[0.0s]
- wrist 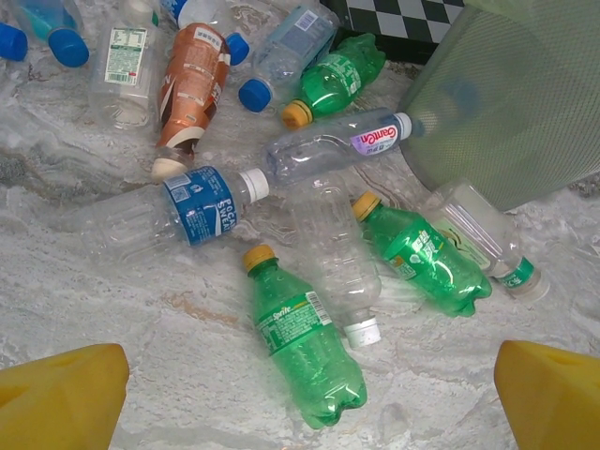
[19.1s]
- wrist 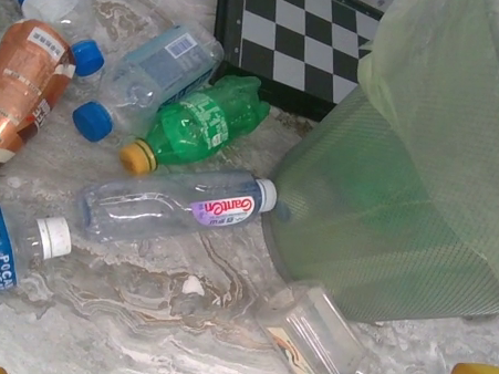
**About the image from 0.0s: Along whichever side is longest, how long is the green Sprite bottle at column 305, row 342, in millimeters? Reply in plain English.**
The object referred to as the green Sprite bottle at column 305, row 342 is roughly 157 mm long.

